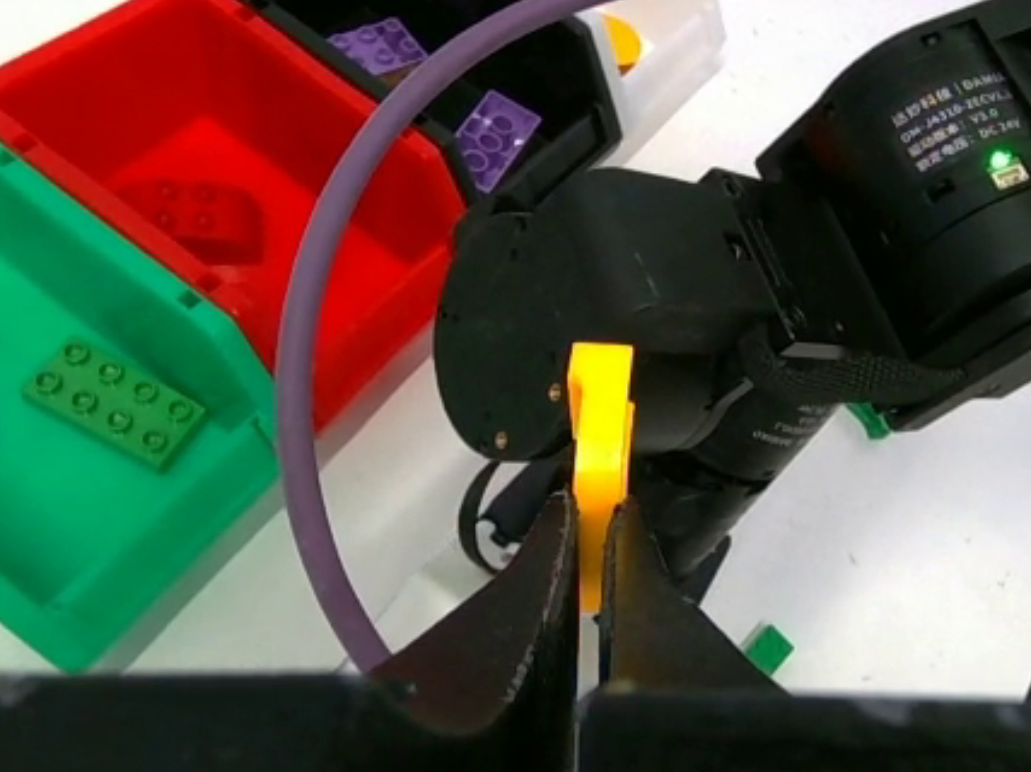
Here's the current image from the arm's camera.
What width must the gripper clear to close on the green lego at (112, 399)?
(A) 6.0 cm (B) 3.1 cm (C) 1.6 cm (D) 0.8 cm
B
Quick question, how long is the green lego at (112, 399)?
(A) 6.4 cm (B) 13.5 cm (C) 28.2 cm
A
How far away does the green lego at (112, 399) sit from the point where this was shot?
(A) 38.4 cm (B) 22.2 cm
A
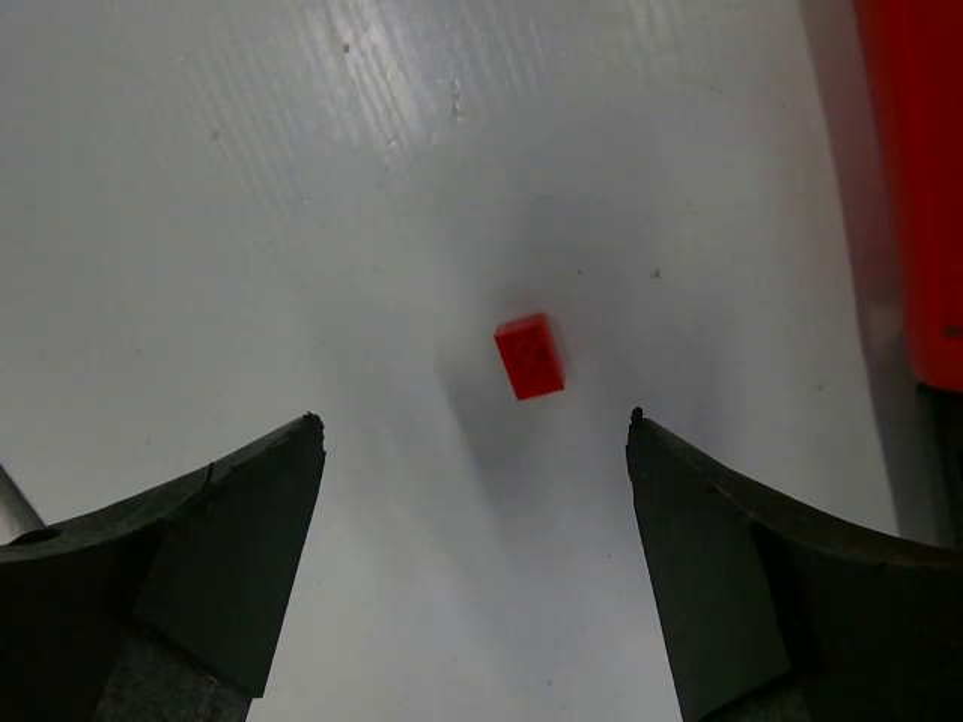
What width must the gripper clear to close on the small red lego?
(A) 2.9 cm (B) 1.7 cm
B
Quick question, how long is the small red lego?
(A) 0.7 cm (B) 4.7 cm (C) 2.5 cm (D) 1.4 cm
C
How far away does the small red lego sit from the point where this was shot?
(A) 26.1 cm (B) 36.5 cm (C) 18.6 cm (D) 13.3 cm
C
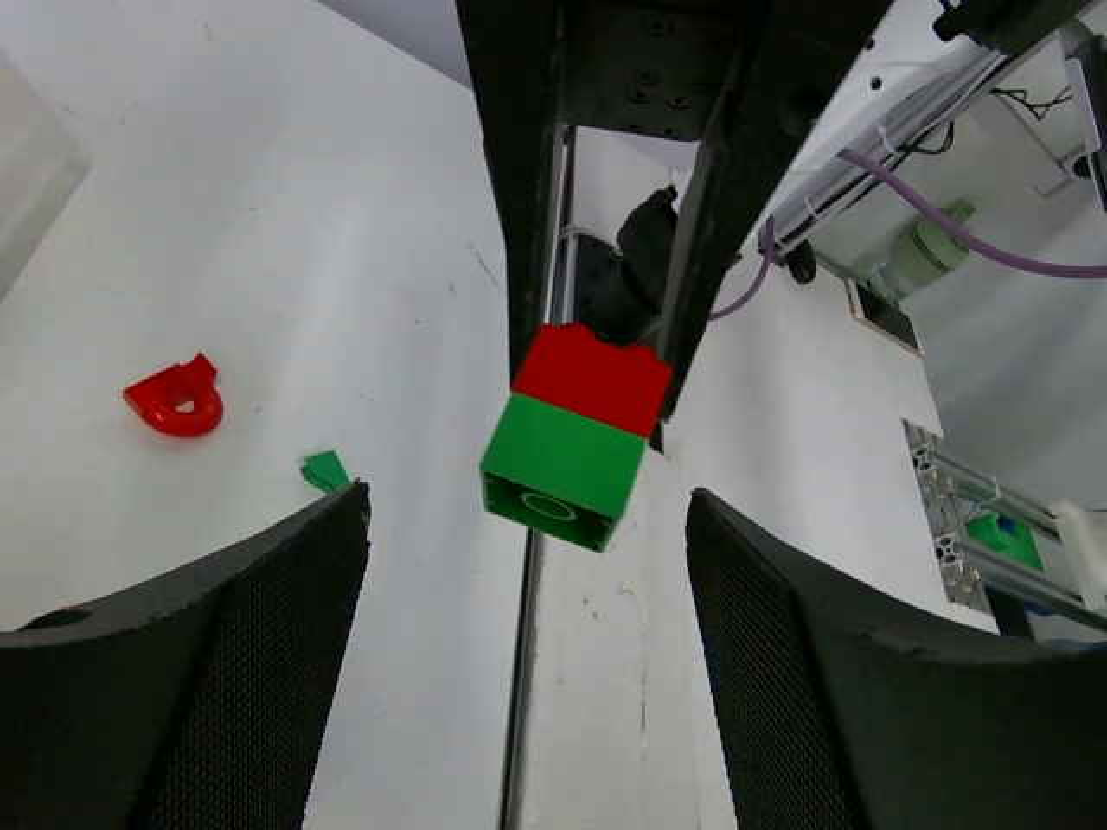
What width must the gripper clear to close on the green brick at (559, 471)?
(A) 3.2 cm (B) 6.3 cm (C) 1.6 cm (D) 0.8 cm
A
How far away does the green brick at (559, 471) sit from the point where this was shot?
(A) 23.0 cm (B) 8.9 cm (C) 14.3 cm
C
